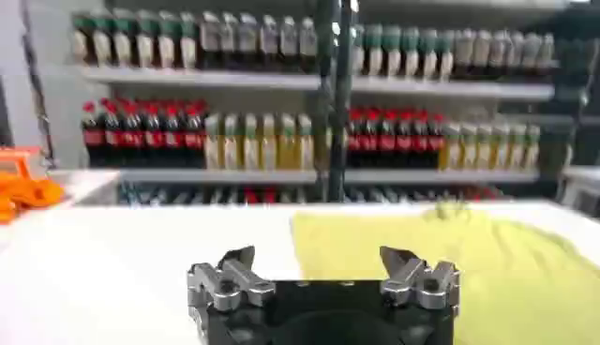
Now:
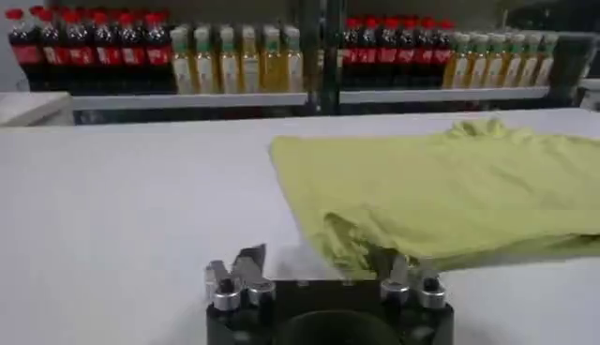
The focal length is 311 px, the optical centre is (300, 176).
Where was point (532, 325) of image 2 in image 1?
out of view
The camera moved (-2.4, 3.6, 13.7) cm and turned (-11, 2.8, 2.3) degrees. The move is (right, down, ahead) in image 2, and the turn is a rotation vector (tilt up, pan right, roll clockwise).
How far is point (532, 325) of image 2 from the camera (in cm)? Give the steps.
Match in image 1: out of view, so can't triangulate
Depth by eye ~ 19.6 cm
